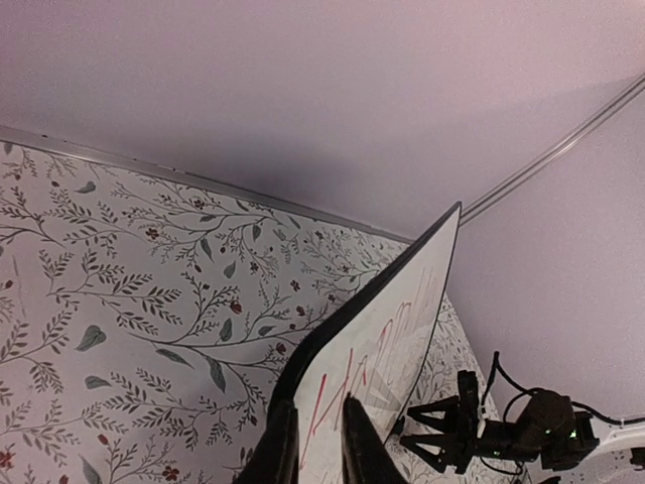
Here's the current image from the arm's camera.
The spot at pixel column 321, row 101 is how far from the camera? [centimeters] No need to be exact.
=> 44
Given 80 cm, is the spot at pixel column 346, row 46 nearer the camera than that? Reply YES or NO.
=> YES
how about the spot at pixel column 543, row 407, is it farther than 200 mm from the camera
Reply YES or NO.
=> YES
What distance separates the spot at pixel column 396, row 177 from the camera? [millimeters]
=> 669
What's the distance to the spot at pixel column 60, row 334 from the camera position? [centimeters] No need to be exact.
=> 22
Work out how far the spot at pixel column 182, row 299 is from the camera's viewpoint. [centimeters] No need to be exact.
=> 34
